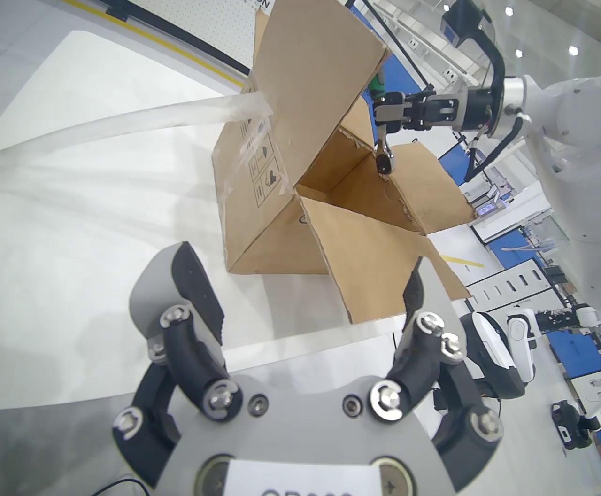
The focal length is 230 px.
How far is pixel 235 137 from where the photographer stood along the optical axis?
315 millimetres

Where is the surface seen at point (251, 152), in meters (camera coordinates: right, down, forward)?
(-0.066, -0.116, 0.269)

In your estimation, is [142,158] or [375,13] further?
[375,13]

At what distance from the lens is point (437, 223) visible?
414mm

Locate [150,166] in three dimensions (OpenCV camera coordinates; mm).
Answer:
(-223, -117, 311)

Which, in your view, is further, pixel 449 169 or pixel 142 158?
pixel 449 169

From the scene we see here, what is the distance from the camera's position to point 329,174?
0.529 meters

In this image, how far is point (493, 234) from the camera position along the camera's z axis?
19.578ft

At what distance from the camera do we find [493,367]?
1650 millimetres

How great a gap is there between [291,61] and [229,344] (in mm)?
303

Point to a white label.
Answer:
(300, 479)

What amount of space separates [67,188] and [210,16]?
2.288m

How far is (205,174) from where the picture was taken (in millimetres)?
367

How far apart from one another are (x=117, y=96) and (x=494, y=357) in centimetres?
245.8

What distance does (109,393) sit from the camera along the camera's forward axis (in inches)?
6.92

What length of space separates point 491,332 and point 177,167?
237.8 centimetres

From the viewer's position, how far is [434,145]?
3.421 metres

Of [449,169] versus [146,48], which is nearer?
[146,48]
